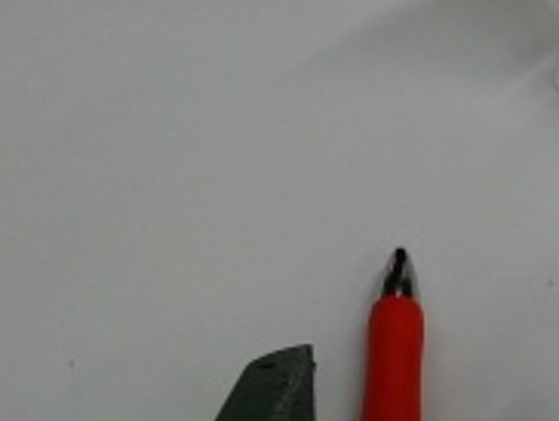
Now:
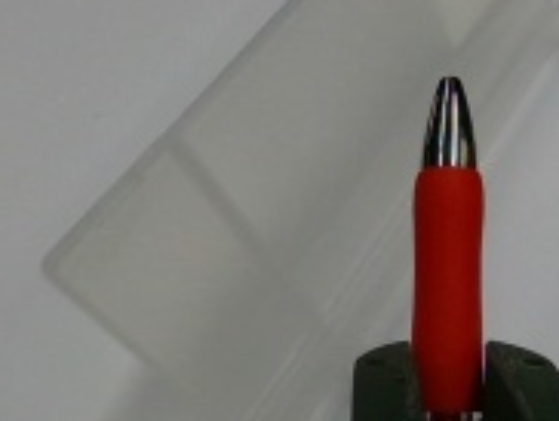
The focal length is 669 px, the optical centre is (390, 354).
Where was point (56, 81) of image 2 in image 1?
out of view
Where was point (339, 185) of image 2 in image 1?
out of view
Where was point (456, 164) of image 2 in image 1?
moved
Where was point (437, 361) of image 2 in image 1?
on the gripper
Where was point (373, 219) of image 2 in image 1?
out of view
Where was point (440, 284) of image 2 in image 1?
moved
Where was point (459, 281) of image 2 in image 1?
moved
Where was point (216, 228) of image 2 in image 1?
out of view
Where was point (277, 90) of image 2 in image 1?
out of view
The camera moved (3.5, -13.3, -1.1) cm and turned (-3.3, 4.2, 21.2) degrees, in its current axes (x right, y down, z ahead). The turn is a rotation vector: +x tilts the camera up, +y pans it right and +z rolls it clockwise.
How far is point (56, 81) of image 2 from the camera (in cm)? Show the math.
In image 1: out of view, so can't triangulate
Estimated depth ≈ 29.5 cm
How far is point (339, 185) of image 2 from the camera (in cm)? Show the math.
In image 1: out of view, so can't triangulate
Estimated depth ≈ 19.8 cm
